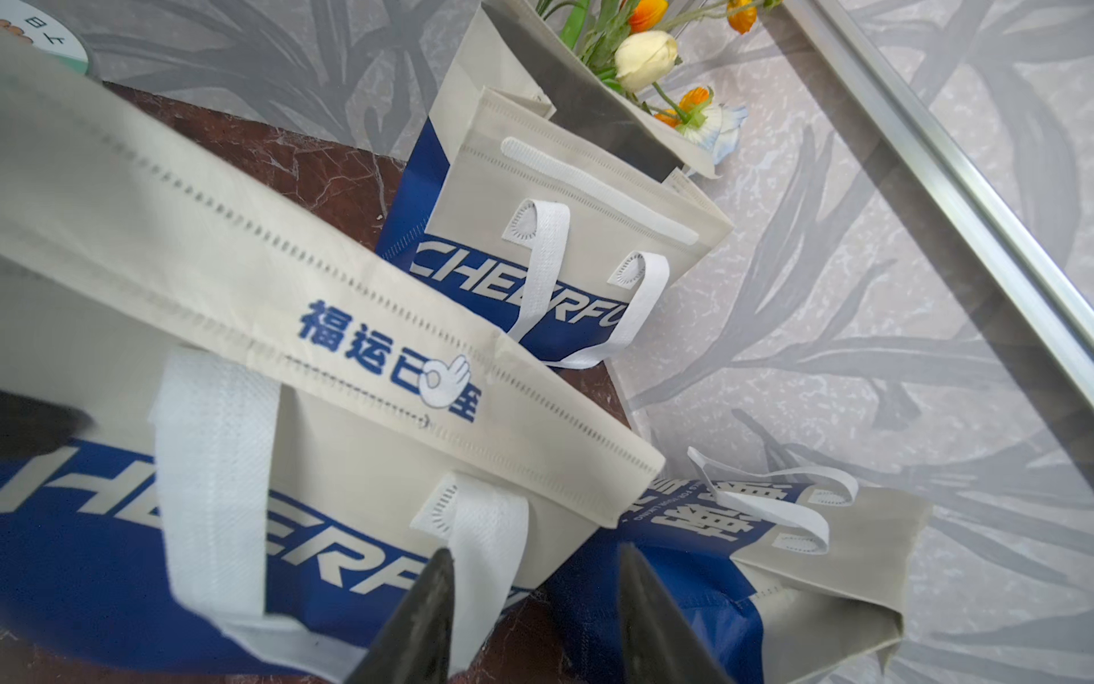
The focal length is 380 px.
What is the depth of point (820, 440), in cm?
42.3
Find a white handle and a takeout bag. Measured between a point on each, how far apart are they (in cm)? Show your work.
White handle: pixel (214, 411), depth ≈ 10.0 cm
Takeout bag: pixel (552, 217), depth ≈ 22.3 cm
Offset in the image plane ≈ 12.7 cm
Depth offset = 22.3 − 10.0 = 12.3 cm
Total distance = √(offset in the image plane² + depth offset²) = √(12.7² + 12.3²) = 17.7 cm
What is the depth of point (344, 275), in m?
0.10
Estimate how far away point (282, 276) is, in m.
0.09
